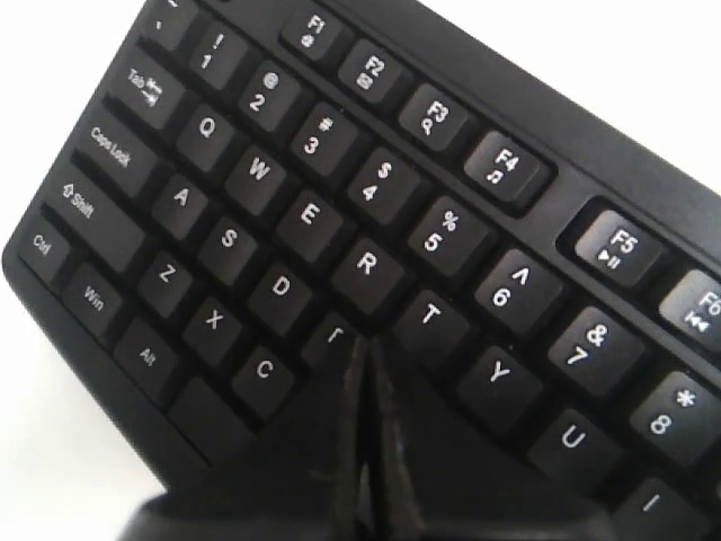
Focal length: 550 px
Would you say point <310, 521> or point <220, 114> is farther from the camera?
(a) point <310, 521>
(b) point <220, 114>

(b)

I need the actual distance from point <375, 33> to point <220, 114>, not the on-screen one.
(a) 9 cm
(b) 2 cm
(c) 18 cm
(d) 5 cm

(d)

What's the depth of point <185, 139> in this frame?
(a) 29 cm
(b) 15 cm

(b)

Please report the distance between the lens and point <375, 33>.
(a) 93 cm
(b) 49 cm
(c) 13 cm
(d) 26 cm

(c)

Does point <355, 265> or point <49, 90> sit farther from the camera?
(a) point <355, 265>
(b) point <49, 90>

(b)

